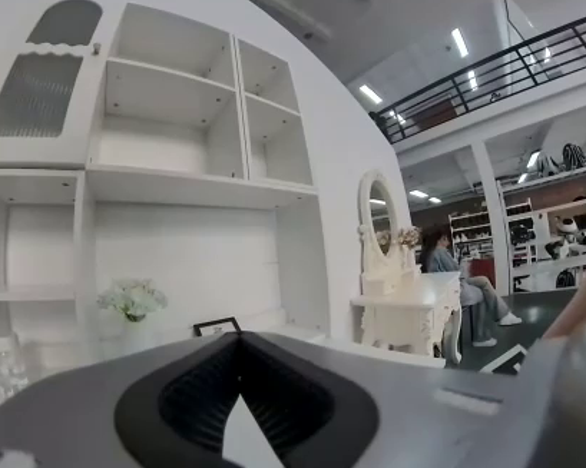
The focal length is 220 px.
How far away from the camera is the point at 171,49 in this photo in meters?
0.59

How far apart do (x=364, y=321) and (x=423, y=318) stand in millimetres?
331

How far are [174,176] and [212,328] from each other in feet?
1.62

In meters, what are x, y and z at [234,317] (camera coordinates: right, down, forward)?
(-0.196, 0.295, 0.712)

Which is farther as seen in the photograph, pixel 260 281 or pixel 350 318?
pixel 350 318

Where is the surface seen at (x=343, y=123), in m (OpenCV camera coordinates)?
(0.405, -0.824, 1.564)

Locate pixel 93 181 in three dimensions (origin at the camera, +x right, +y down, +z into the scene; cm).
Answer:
(-43.1, -11.9, 34.1)

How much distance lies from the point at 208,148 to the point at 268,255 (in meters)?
0.49

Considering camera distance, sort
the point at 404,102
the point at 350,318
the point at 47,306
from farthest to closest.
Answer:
1. the point at 404,102
2. the point at 350,318
3. the point at 47,306

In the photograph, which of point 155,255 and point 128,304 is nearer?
point 128,304

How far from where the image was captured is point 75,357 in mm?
363

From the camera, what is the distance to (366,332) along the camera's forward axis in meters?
1.22

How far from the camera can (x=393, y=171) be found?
2.17 m

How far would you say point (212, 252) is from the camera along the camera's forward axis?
715 mm

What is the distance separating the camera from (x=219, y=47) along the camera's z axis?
2.154 ft

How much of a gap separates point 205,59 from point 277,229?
790 millimetres

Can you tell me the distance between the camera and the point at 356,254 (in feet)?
4.47

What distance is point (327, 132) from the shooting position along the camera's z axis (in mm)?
1362

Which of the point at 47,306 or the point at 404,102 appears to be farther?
the point at 404,102

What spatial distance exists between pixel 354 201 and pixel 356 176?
0.666 feet

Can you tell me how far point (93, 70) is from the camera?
283 mm

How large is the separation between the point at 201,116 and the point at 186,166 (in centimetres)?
19.2

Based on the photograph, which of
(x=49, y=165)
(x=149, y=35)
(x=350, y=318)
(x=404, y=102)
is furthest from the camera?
(x=404, y=102)
